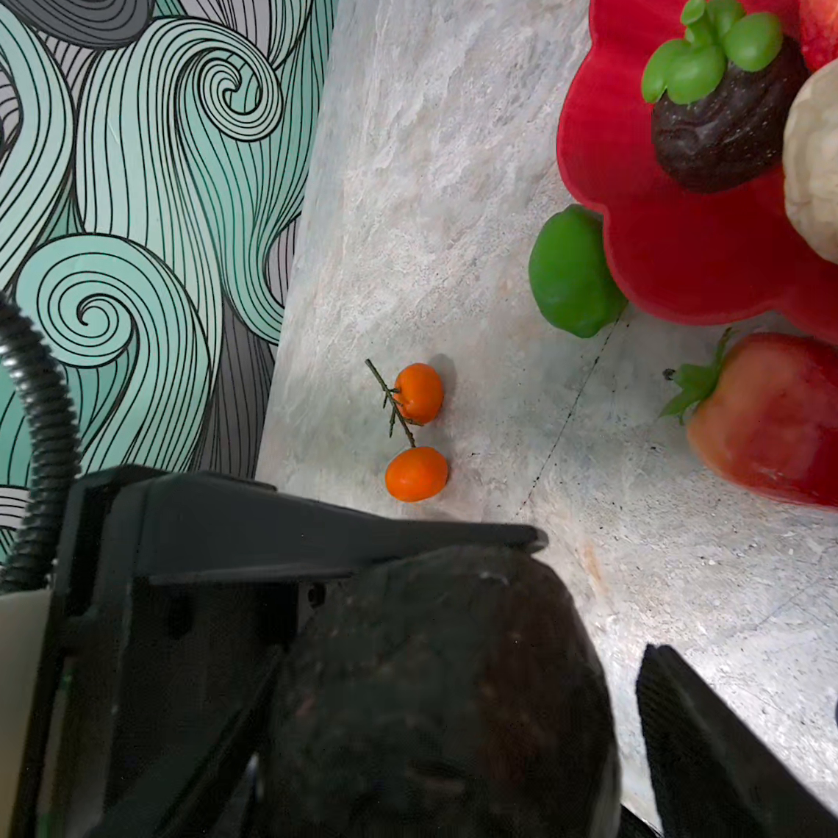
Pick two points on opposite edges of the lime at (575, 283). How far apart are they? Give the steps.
Real span ~ 6.2 cm
Edges: (554, 216), (592, 336)
Apparent span = sqrt((592 - 554)**2 + (336 - 216)**2) = 126 px
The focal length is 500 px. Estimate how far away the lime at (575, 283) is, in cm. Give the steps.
Distance = focal length * real span / apparent span = 500 * 6.2 / 126 = 24.6 cm
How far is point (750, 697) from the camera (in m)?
0.205
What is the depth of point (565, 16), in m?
0.334
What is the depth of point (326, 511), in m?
0.098
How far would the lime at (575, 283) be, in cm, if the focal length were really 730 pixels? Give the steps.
Distance = focal length * real span / apparent span = 730 * 6.2 / 126 = 35.9 cm
